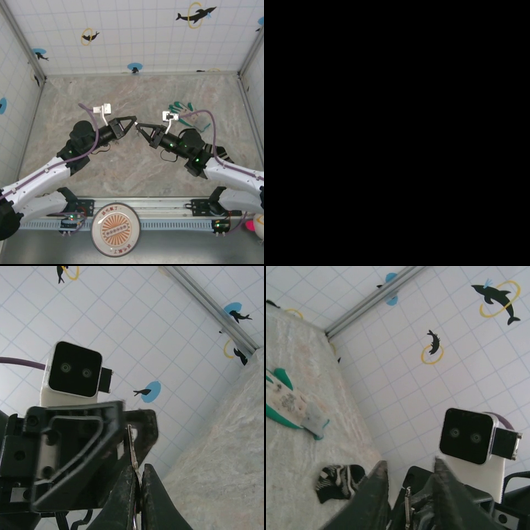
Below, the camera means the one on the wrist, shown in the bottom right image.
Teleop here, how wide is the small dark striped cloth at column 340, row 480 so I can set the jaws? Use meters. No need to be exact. 0.07 m
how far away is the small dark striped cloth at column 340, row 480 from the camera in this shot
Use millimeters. 462 mm
